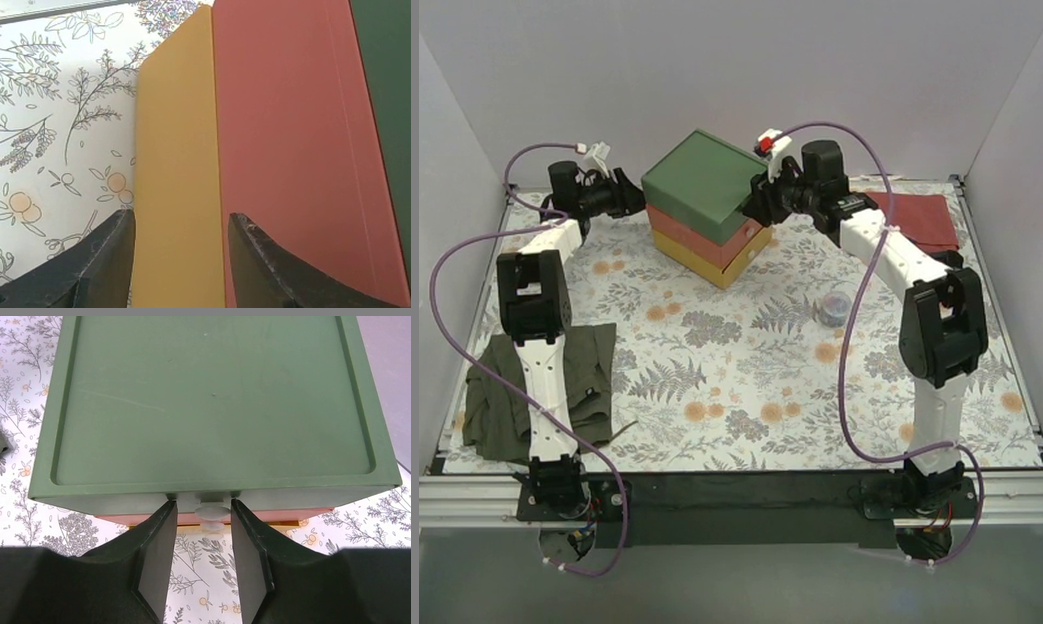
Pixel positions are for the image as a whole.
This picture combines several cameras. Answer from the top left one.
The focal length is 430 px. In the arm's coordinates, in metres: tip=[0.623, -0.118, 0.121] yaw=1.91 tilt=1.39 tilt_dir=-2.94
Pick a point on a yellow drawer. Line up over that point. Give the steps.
Yellow drawer: at (176, 174)
Where the gripper would land: (68, 270)
Error right in the picture ≈ 0.032 m
Error up in the picture ≈ 0.045 m
Picture right, in the arm's axes = (cos(yaw), sin(yaw)) = (cos(1.91), sin(1.91)) = (-0.333, 0.943)
Picture up, in the arm's axes = (-sin(yaw), cos(yaw)) = (-0.943, -0.333)
Move = error right × picture right + error up × picture up = 0.032 × (-0.333, 0.943) + 0.045 × (-0.943, -0.333) = (-0.053, 0.015) m
Target = tip + move = (0.623, -0.118) + (-0.053, 0.015) = (0.570, -0.103) m
Length of the move = √((-0.053)² + 0.015²) = 0.055 m
Lined up before the move (within 0.02 m)? 0.055 ≥ 0.02, so no
